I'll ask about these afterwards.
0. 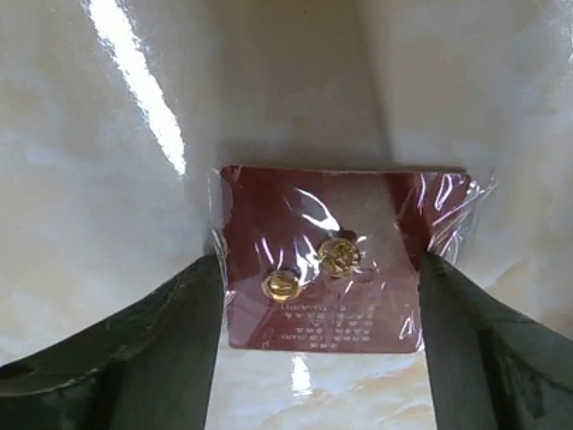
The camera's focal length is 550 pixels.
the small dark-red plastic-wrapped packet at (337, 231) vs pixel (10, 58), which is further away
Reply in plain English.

Farther: the small dark-red plastic-wrapped packet at (337, 231)

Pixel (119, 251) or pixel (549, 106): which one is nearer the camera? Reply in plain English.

The closer one is pixel (549, 106).

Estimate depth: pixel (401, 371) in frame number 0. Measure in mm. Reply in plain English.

Depth: 179 millimeters.

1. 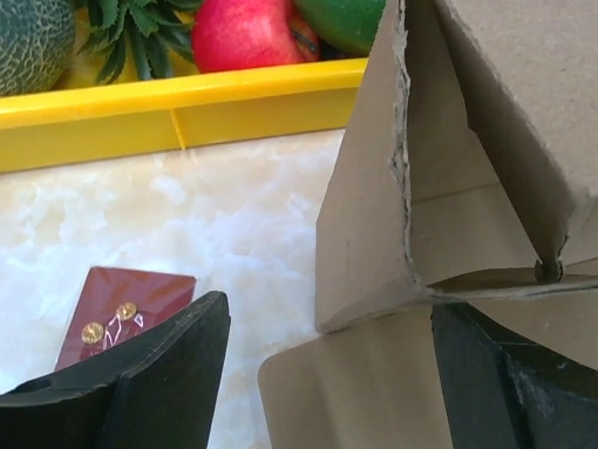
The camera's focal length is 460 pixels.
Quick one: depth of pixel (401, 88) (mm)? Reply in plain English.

The camera is 96 millimeters from pixel (401, 88).

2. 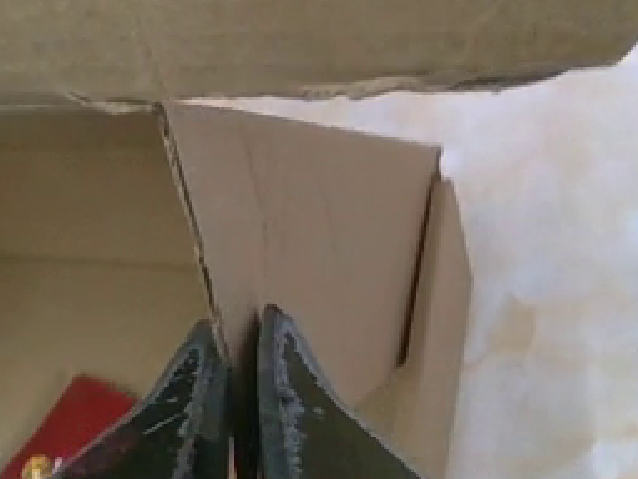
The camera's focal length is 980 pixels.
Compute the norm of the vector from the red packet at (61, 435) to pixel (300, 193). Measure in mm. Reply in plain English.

roughly 182 millimeters

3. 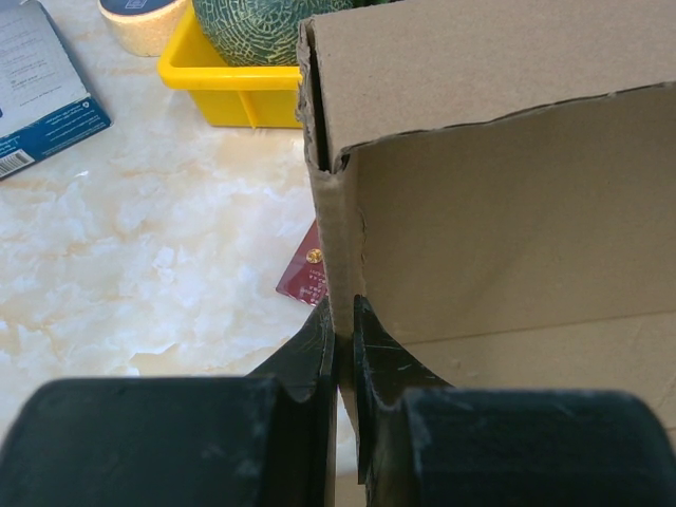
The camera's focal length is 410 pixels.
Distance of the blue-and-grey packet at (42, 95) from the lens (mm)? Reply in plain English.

The depth is 337 millimeters.

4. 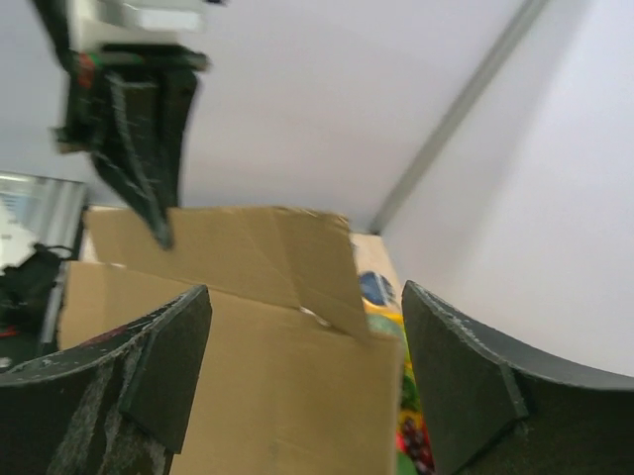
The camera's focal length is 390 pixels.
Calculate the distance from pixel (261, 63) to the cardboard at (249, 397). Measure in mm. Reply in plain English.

Roughly 621 millimeters.

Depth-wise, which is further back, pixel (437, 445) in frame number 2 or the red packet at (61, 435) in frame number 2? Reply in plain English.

It's the red packet at (61, 435) in frame number 2.

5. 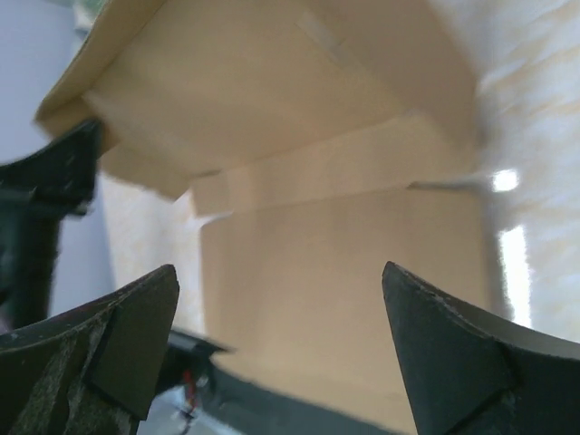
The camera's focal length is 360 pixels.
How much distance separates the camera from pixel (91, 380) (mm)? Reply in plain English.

79 millimeters.

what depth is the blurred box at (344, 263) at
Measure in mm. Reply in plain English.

Roughly 361 millimeters.

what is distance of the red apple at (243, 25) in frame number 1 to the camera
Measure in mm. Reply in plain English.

Looks like 258 millimeters.

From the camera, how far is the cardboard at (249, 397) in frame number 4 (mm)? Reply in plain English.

223 millimeters, roughly.

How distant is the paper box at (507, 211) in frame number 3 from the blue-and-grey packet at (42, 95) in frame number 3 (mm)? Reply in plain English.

It comes to 375 millimeters.

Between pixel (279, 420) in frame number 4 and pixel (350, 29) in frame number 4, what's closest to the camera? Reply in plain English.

It's pixel (279, 420) in frame number 4.

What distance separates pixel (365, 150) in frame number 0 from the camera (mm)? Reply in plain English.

Depth: 125 millimeters.

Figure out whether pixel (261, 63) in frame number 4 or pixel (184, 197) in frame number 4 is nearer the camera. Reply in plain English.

Pixel (261, 63) in frame number 4 is closest.

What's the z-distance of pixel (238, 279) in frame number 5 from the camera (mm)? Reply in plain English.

Around 491 millimeters.

